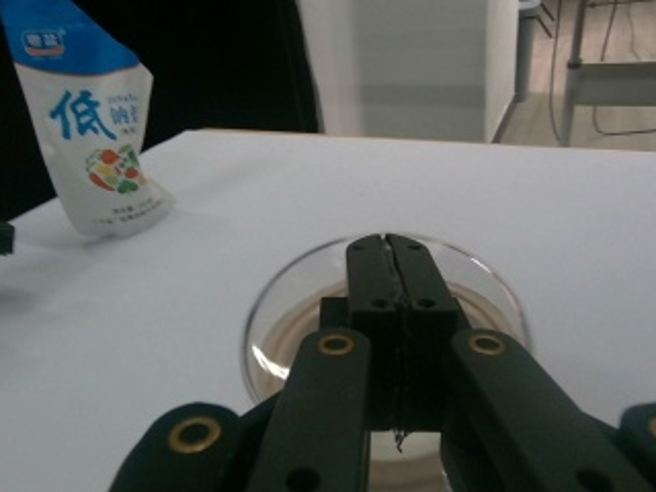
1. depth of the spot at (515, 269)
Roughly 28.9 cm
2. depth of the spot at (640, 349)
Roughly 22.1 cm
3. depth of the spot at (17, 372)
Roughly 28.9 cm
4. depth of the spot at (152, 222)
Roughly 42.2 cm
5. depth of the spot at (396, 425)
Roughly 8.5 cm
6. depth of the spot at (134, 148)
Roughly 38.5 cm
